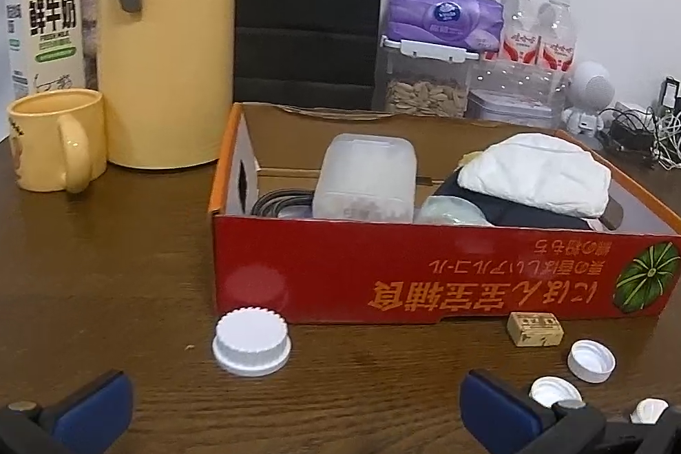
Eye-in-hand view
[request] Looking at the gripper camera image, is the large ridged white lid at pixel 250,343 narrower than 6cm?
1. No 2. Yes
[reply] 2
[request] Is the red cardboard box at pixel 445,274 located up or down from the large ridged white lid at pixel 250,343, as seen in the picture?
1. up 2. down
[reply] 1
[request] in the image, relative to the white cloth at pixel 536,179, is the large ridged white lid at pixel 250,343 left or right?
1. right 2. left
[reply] 2
